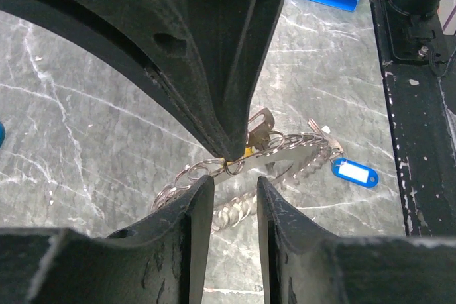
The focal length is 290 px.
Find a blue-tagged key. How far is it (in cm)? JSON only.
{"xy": [347, 169], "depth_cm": 30.1}
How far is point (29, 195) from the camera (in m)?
0.301
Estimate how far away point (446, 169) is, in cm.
30.0
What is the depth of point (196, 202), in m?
0.103
